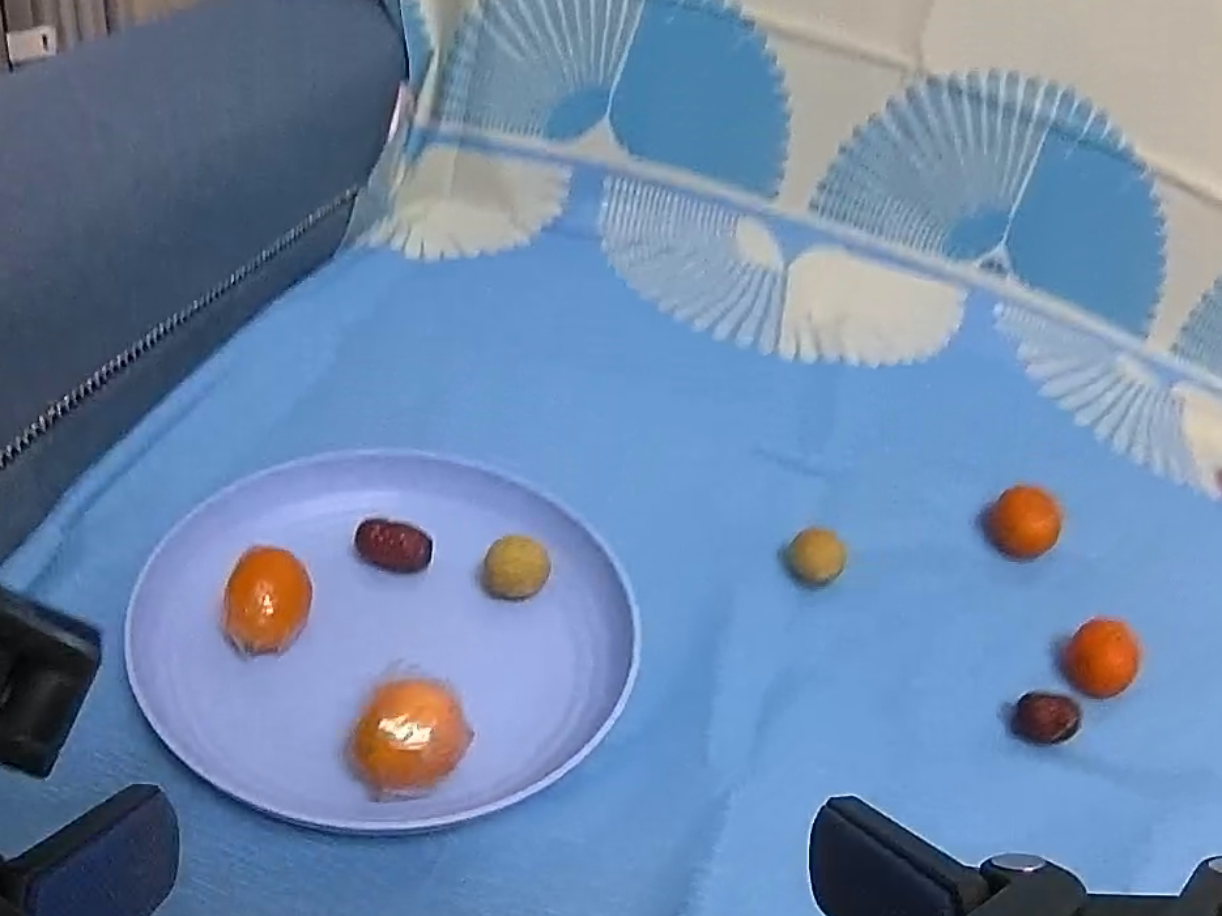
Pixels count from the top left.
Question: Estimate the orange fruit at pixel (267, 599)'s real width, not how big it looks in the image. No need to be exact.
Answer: 3 cm

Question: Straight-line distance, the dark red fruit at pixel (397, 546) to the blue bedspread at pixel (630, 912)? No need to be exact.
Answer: 18 cm

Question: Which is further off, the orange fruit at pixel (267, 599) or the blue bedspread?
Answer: the orange fruit

